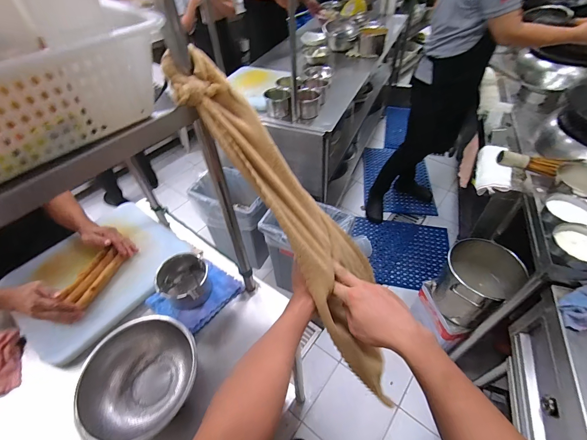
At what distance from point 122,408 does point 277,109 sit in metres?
1.170

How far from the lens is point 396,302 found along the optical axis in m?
0.418

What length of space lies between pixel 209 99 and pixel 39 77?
172 millimetres

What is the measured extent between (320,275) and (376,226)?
167.8 centimetres

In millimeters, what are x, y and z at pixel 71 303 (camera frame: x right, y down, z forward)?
(-511, 193, 681)

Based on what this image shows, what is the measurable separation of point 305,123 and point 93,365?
3.664 feet

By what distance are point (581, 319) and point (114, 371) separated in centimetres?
104.3

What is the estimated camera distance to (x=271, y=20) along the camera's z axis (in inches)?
74.83

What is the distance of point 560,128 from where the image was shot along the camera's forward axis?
118.1 centimetres

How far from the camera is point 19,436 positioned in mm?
595

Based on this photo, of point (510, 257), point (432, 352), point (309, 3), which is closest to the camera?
point (432, 352)

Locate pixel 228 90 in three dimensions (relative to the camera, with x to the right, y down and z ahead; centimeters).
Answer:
(-8.4, -16.7, 38.0)

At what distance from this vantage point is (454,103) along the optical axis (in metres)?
1.562

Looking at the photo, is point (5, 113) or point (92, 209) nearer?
point (5, 113)

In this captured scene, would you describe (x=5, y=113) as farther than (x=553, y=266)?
No

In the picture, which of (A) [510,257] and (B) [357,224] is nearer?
(A) [510,257]

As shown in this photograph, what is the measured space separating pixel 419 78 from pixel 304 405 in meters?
1.681

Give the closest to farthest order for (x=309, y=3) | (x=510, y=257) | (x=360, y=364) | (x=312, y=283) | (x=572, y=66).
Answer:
(x=312, y=283) → (x=360, y=364) → (x=510, y=257) → (x=572, y=66) → (x=309, y=3)

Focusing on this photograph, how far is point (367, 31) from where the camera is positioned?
5.495 feet

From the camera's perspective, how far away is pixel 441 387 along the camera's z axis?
13.88 inches

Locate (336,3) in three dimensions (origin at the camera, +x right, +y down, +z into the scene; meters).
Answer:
(0.330, -1.664, 2.275)

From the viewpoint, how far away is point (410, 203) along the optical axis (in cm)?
214.0

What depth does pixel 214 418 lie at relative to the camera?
1.087 ft
